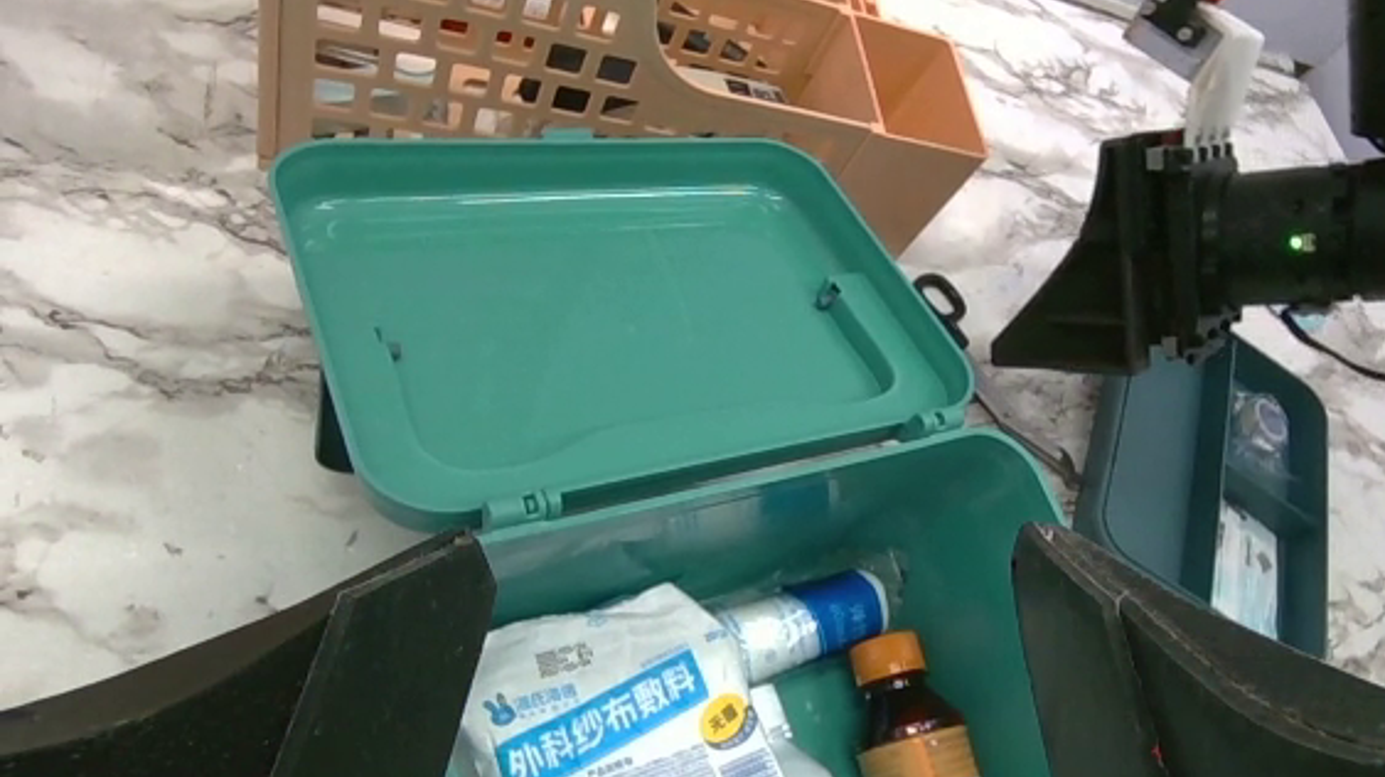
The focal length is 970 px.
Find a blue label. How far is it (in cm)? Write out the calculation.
Pixel: (630, 709)
Opposite edges: (502, 776), (700, 676)
Size in pixels = sqrt((700 - 502)**2 + (776 - 676)**2) = 222 px
Physical size ~ 6.7 cm
Distance = focal length * physical size / size in pixels = 970 * 6.7 / 222 = 29.3 cm
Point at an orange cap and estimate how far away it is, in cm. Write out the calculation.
Pixel: (881, 657)
Opposite edges: (851, 664), (920, 647)
Size in pixels = sqrt((920 - 851)**2 + (664 - 647)**2) = 71 px
Physical size ~ 2.8 cm
Distance = focal length * physical size / size in pixels = 970 * 2.8 / 71 = 38.3 cm
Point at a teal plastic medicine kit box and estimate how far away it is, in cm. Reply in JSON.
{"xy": [635, 362], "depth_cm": 33.4}
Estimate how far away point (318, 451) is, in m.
0.350
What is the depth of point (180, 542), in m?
0.323
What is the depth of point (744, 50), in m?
0.496
